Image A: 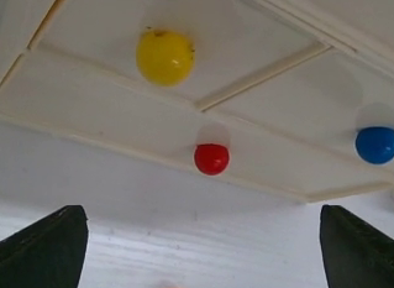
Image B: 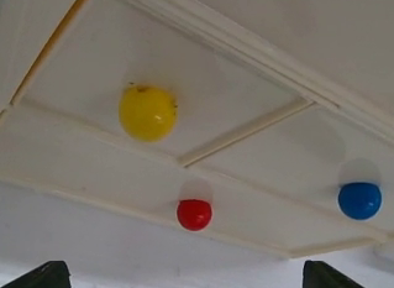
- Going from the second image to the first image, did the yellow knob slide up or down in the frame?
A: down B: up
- B
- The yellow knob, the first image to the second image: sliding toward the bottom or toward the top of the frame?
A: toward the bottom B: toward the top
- A
